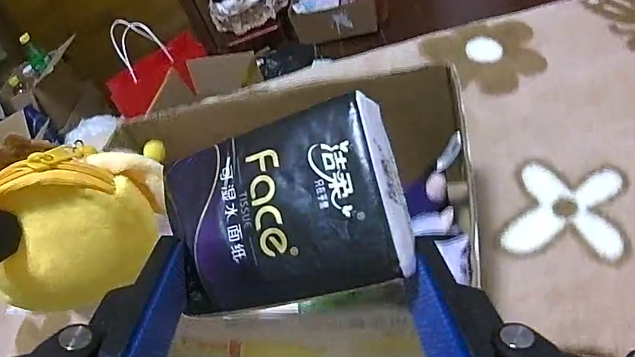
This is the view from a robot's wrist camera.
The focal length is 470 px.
In this picture, how far from the camera is the yellow plush toy? Answer in inches. Answer in JSON. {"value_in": 6.5}
Can you estimate how wide the black tissue pack actually is? Answer in inches. Answer in JSON. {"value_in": 1.7}
Which lies at a shorter distance from the camera: the black tissue pack or the box @ x=355, y=18? Answer in JSON. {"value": "black tissue pack"}
